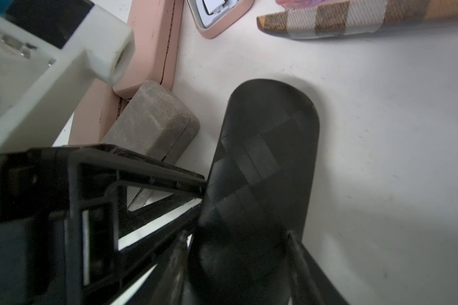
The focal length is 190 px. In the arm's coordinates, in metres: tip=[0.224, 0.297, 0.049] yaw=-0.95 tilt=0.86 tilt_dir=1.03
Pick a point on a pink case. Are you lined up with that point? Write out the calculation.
Pink case: at (231, 18)
Going straight down, the gripper lands at: (232, 244)
Gap right in the picture ≈ -0.019 m
Gap up in the picture ≈ 0.185 m
Picture right, in the arm's axes = (cos(yaw), sin(yaw)) = (cos(-0.95), sin(-0.95)) = (0.582, -0.813)
Picture up, in the arm's axes = (-sin(yaw), cos(yaw)) = (0.813, 0.582)
Move = gap right × picture right + gap up × picture up = -0.019 × (0.582, -0.813) + 0.185 × (0.813, 0.582) = (0.139, 0.123) m
Target = tip + move = (0.224, 0.297) + (0.139, 0.123) = (0.363, 0.420) m
Length of the move = √(0.139² + 0.123²) = 0.186 m
Lined up (within 0.02 m)? 0.186 ≥ 0.02, so no
